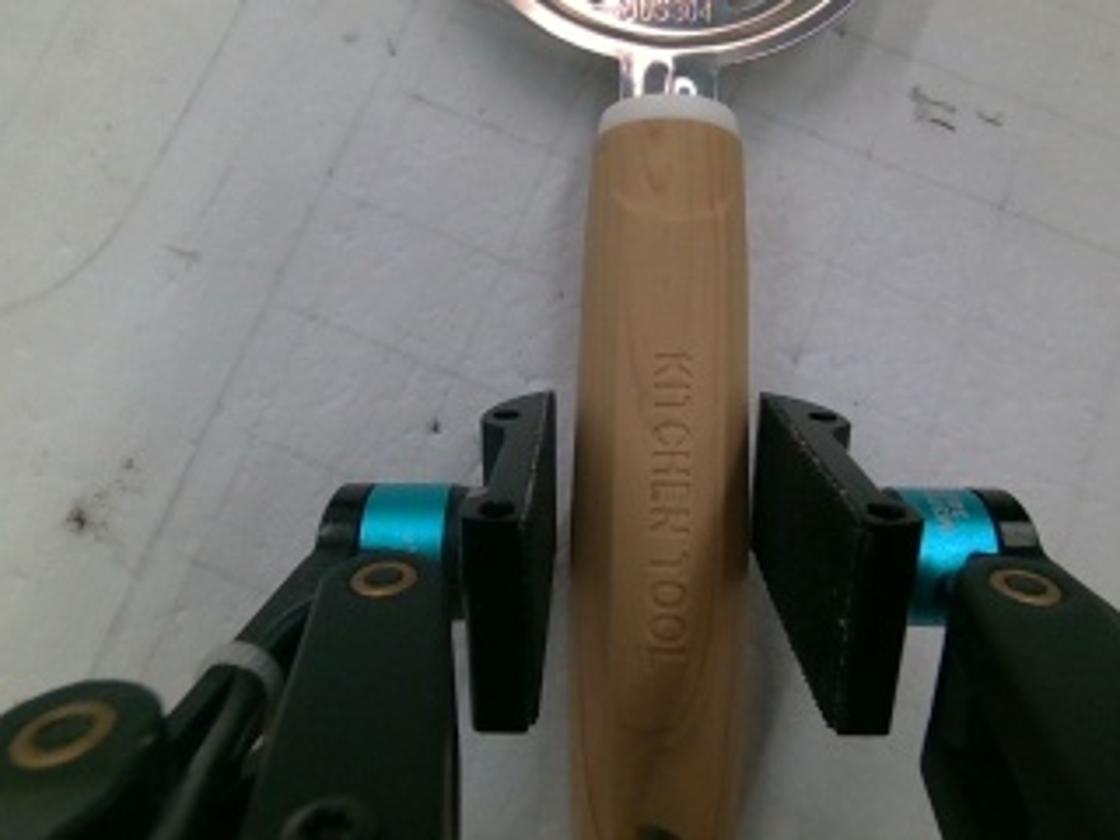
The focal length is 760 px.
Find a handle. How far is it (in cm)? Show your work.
Position in the image: (659, 435)
Endpoints: (575, 474), (747, 474)
Apparent size = 747 - 575 = 172 px
Actual size ≈ 2.2 cm
Distance = focal length * actual size / apparent size = 760 * 2.2 / 172 = 9.7 cm
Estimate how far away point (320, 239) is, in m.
0.12
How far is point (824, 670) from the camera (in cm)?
7.6
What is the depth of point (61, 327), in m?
0.12
